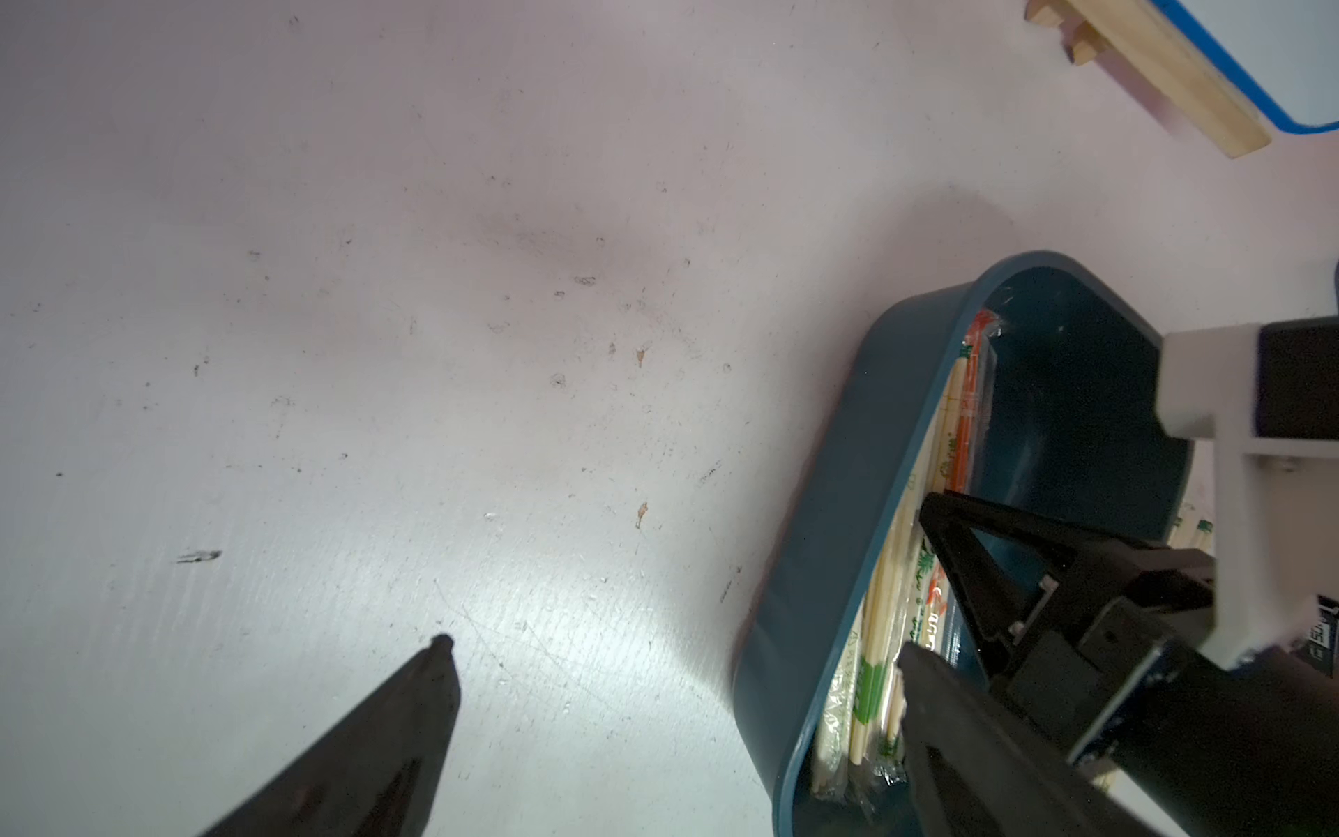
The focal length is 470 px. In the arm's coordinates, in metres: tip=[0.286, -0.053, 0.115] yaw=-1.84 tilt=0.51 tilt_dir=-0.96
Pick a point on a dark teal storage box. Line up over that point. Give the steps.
Dark teal storage box: pixel (1081, 455)
Going straight down, the gripper lands at: (586, 524)
Gap right in the picture ≈ 0.264 m
Gap up in the picture ≈ 0.015 m
Picture right, in the arm's axes = (cos(yaw), sin(yaw)) = (cos(-1.84), sin(-1.84)) = (-0.266, -0.964)
Picture up, in the arm's axes = (-sin(yaw), cos(yaw)) = (0.964, -0.266)
Move = gap right * picture right + gap up * picture up = 0.264 * (-0.266, -0.964) + 0.015 * (0.964, -0.266) = (-0.056, -0.258) m
Target = tip + move = (0.286, -0.053) + (-0.056, -0.258) = (0.230, -0.311) m
Distance to move = sqrt((-0.056)^2 + (-0.258)^2) = 0.264 m
Lined up to begin with (within 0.02 m)? 0.264 >= 0.02, so no
